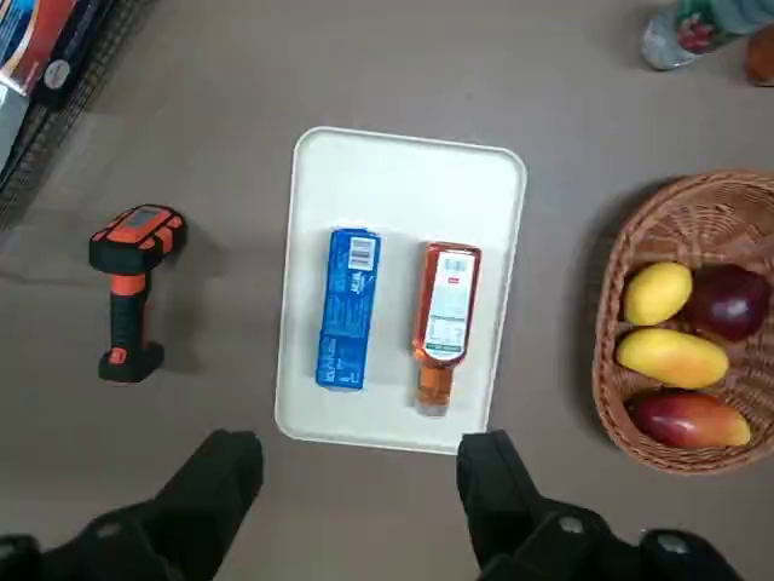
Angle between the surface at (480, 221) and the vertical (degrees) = 90
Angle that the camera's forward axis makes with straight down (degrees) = 10
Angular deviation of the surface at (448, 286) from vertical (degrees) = 89
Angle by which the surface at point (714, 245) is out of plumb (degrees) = 88
